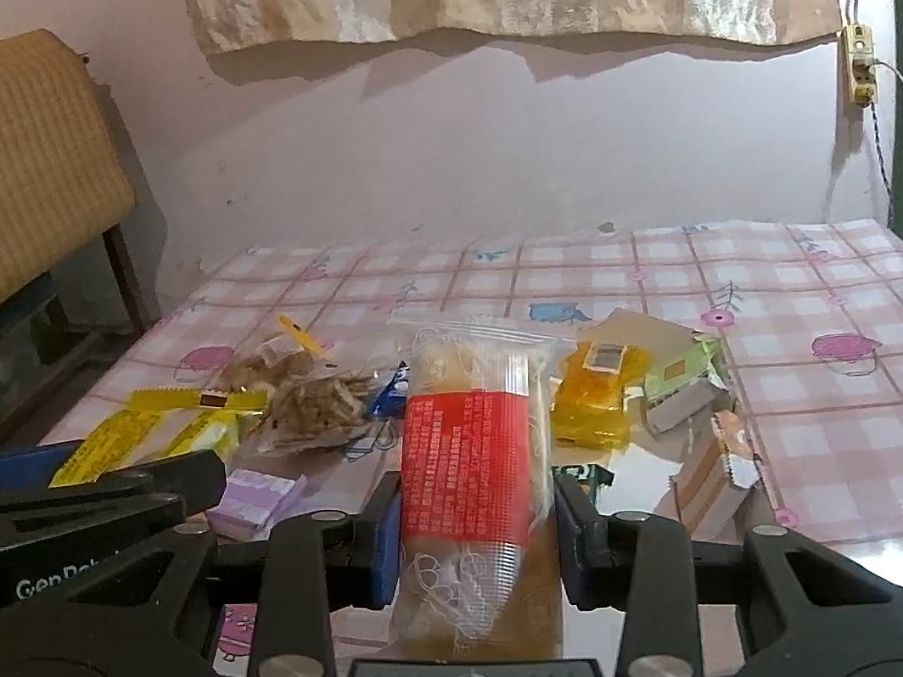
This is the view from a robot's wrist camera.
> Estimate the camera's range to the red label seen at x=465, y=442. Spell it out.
Thirteen centimetres.
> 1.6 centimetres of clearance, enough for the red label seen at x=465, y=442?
Nope.
